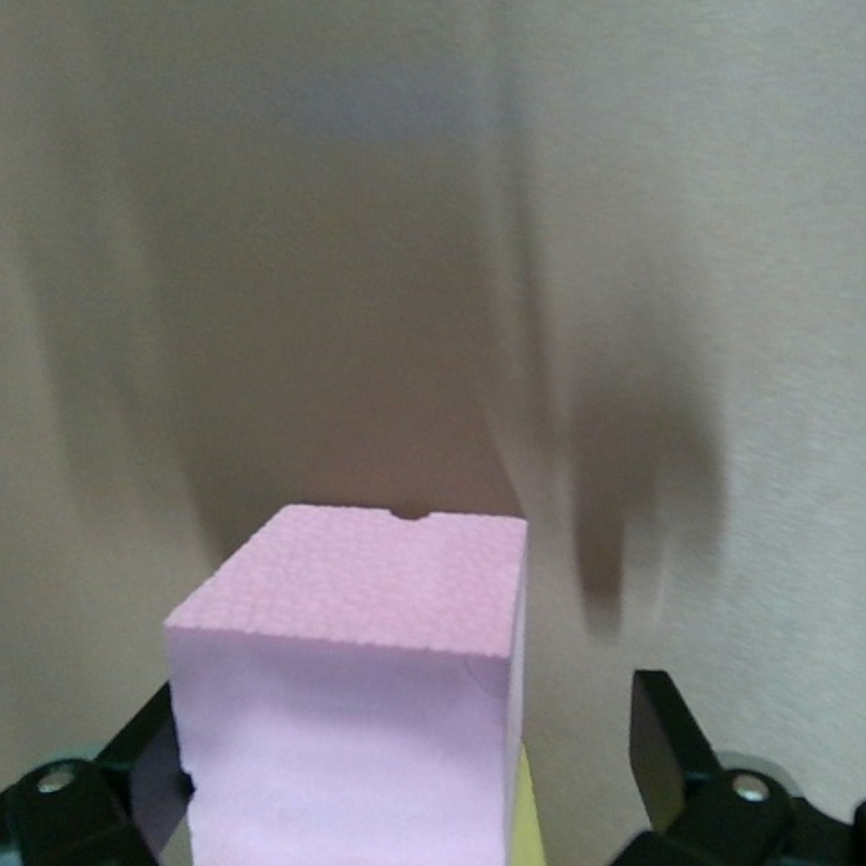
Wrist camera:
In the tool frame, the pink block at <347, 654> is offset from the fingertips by 0.010 meters to the left, 0.032 meters up and 0.048 meters back.
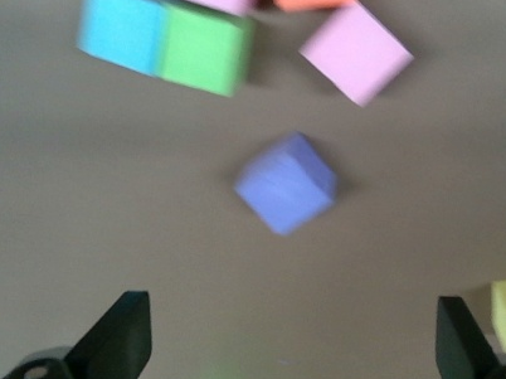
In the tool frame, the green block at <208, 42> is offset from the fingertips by 0.084 meters to the left, 0.118 meters up and 0.241 meters forward.
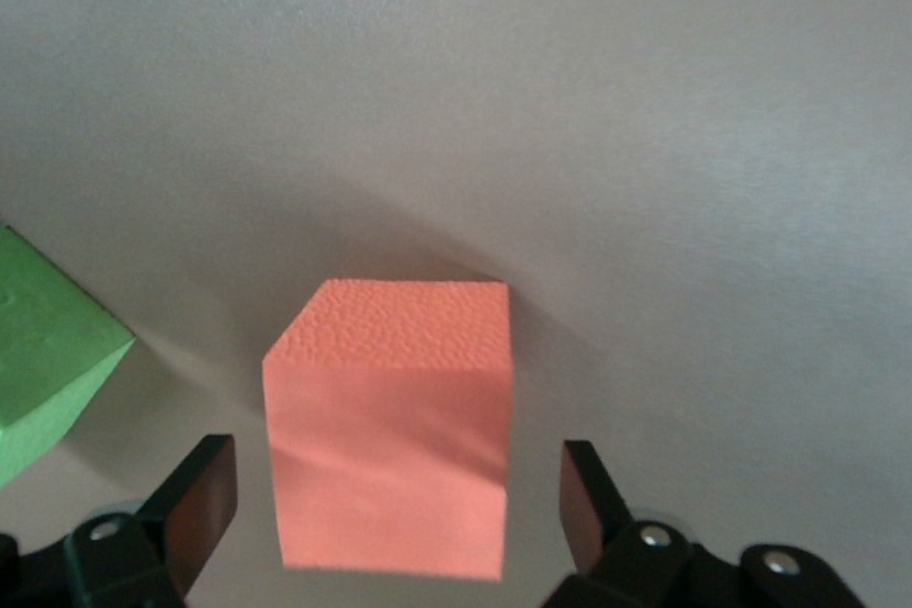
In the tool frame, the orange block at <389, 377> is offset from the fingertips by 0.000 meters to the left, 0.035 meters up and 0.025 meters back.
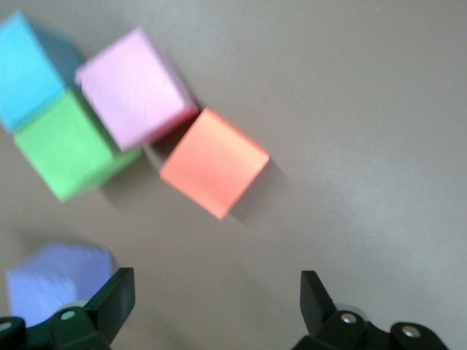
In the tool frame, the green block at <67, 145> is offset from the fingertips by 0.120 meters to the left, 0.083 meters up and 0.060 meters forward.
